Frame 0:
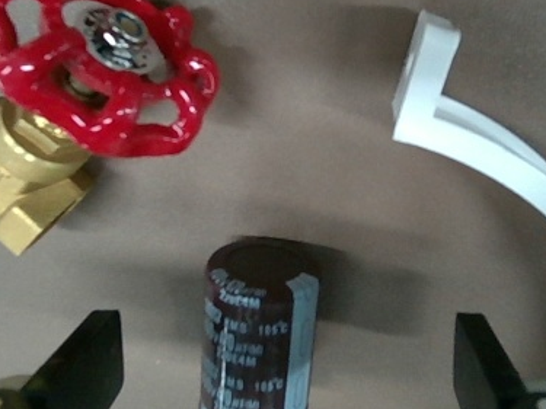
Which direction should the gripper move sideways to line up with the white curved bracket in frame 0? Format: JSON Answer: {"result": "right"}
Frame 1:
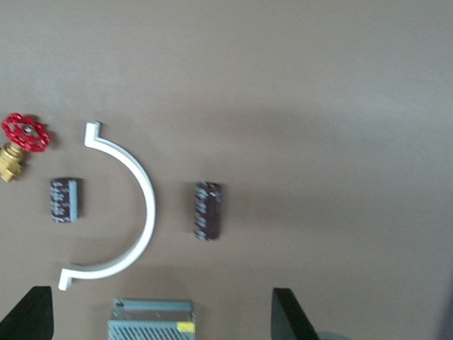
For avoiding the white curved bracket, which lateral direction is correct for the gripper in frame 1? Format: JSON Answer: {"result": "right"}
